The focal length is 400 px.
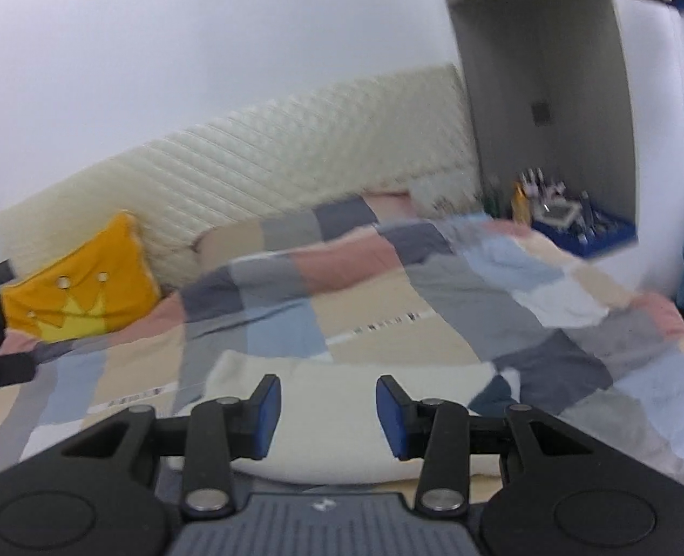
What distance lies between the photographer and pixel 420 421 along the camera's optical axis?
9.9 cm

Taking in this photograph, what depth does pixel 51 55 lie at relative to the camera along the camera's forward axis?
1016 millimetres

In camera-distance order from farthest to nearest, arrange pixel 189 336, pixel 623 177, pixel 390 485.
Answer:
pixel 623 177 > pixel 189 336 > pixel 390 485

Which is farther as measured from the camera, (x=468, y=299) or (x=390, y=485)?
(x=468, y=299)

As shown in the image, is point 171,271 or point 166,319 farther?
point 171,271

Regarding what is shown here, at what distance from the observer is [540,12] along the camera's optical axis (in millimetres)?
1116

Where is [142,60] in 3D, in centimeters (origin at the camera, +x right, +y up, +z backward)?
(-67.5, 75.7, -110.9)

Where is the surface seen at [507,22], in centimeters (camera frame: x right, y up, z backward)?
(61.9, 94.8, -117.5)

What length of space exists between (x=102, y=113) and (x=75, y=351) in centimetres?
81.9

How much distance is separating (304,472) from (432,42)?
4.601 ft

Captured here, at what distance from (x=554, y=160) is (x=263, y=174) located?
45.27 inches

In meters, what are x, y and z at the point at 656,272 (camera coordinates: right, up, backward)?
(1.189, 0.029, -1.171)

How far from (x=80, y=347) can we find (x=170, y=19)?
110.7 cm

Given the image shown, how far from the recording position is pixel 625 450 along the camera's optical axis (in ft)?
1.206

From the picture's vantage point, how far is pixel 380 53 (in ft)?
4.070

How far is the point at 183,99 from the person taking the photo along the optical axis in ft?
3.879

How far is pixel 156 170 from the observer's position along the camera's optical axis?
117.3 cm

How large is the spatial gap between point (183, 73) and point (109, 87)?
27.9 centimetres

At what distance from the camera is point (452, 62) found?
1.254 m

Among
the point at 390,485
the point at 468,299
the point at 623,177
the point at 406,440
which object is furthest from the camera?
the point at 623,177

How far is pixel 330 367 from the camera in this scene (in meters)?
0.641

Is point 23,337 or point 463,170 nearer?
point 23,337

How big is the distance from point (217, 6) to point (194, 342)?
1102 mm
